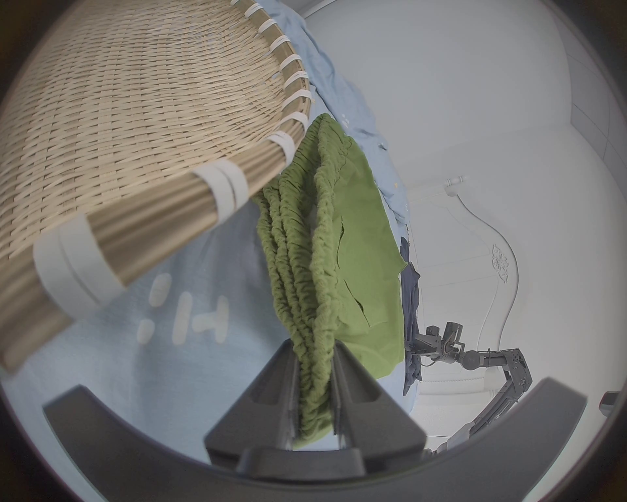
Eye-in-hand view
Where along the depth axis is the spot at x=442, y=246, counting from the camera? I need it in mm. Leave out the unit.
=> 914
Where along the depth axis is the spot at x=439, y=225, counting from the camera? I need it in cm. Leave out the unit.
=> 97.6
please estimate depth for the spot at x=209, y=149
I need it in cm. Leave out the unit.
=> 7.9
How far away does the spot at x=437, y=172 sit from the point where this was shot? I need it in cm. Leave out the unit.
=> 118.8
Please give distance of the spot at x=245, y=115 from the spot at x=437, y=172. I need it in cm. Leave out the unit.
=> 168.3
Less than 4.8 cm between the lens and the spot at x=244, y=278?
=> no
